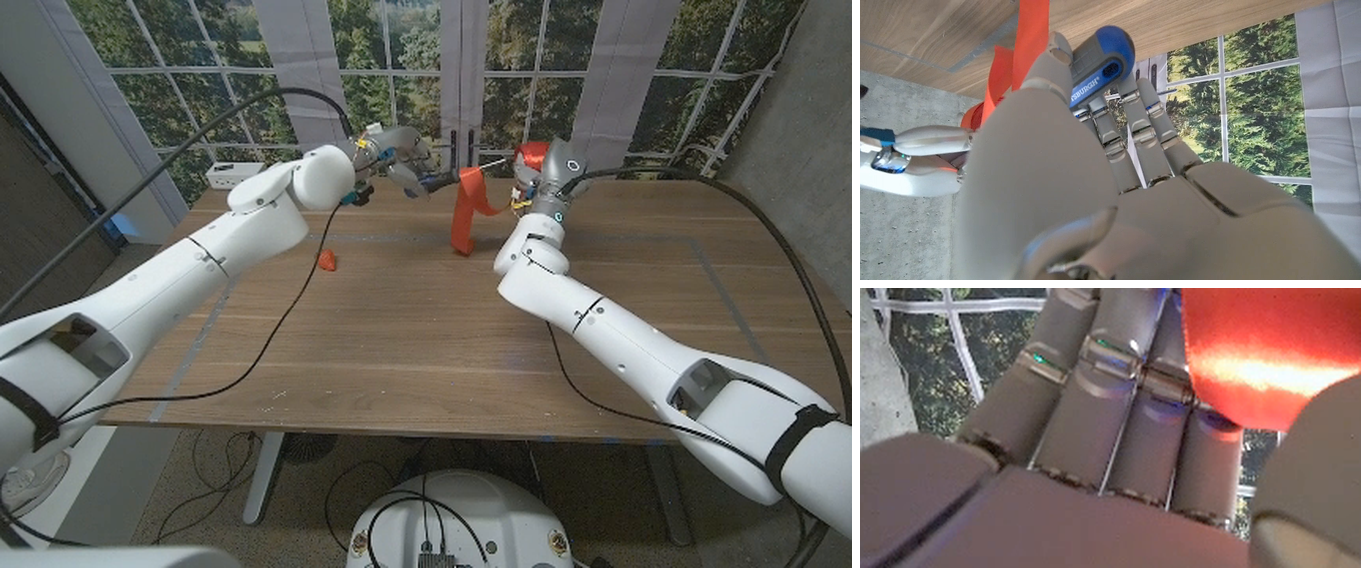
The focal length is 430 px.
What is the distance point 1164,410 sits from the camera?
116 millimetres

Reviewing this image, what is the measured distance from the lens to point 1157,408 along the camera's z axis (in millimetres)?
116

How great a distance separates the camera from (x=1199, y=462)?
0.373 feet

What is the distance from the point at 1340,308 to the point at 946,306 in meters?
0.551

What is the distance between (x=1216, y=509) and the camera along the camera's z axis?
0.111m

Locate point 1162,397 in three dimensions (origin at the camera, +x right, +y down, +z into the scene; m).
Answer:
(0.015, -0.008, 0.116)

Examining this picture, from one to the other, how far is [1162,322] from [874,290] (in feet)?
2.004

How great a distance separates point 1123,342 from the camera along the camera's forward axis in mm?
110

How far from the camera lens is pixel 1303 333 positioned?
8.2cm

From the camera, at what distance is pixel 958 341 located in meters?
0.578

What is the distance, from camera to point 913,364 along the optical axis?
2.035 feet

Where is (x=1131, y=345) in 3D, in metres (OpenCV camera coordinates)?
(0.006, -0.020, 0.110)

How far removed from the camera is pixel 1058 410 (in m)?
0.108

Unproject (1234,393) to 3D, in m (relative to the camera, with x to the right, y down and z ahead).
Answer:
(0.030, -0.008, 0.099)
